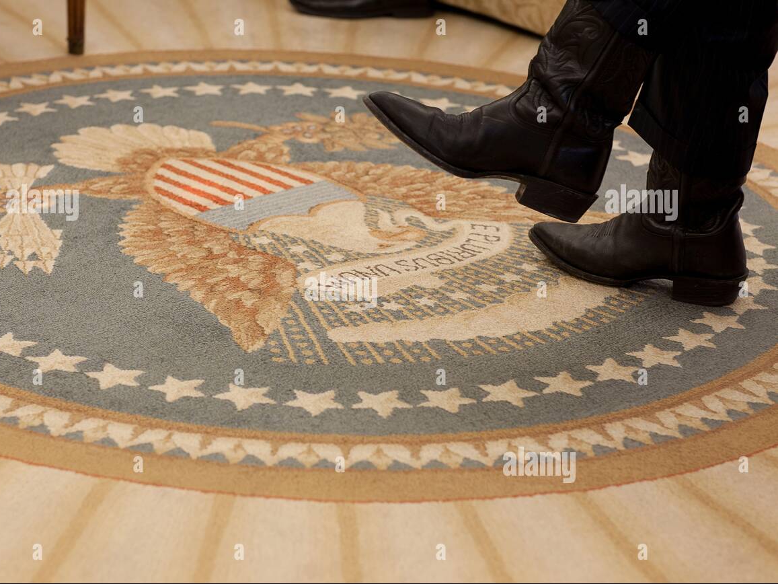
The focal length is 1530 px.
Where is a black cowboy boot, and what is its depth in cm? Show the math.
Location: (662, 240)
Opposite edges: (539, 249), (740, 235)
Size in the image = sqrt((740 - 539)^2 + (249 - 235)^2) = 201 px
Physical size ≈ 27.5 cm
Distance = focal length * physical size / size in the image = 1530 * 27.5 / 201 = 209.3 cm
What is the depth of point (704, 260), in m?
2.067
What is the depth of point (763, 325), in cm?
205.2
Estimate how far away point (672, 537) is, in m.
1.662
